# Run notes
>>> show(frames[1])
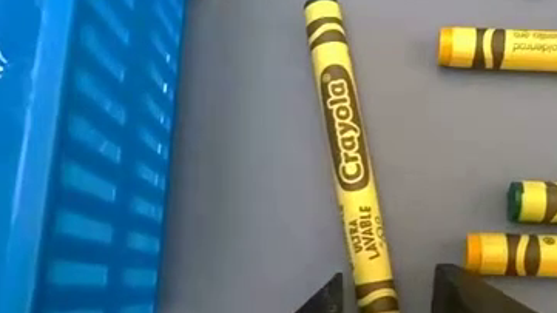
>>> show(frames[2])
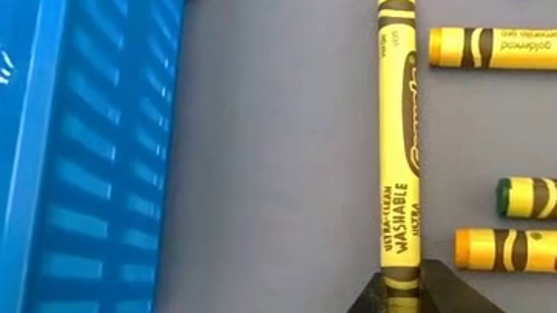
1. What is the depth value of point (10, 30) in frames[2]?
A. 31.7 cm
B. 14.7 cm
B. 14.7 cm
